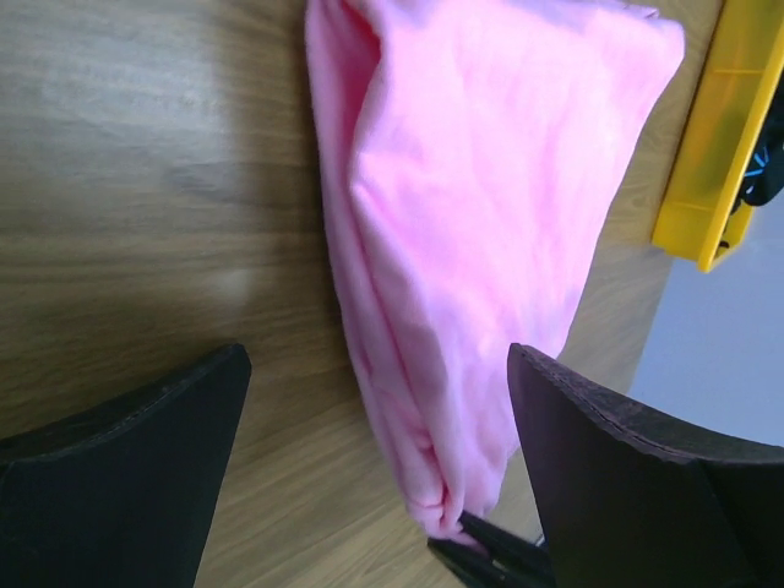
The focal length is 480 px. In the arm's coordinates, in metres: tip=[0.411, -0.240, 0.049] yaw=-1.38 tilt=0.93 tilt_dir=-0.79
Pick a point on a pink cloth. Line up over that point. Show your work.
Pink cloth: pixel (480, 121)
Spot straight below the gripper: (373, 351)
Offset right in the picture: about 0.059 m
Offset up in the picture: about 0.065 m
Picture right, in the arm's axes = (cos(yaw), sin(yaw)) = (cos(-1.38), sin(-1.38)) = (0.190, -0.982)
Picture up, in the arm's axes = (-sin(yaw), cos(yaw)) = (0.982, 0.190)
Move = offset right * picture right + offset up * picture up = 0.059 * (0.190, -0.982) + 0.065 * (0.982, 0.190) = (0.075, -0.046) m
New position = tip + move = (0.411, -0.240) + (0.075, -0.046) = (0.486, -0.286) m
Distance to move = sqrt(0.075^2 + (-0.046)^2) = 0.088 m
Already lined up (within 0.02 m)? 0.088 >= 0.02, so no
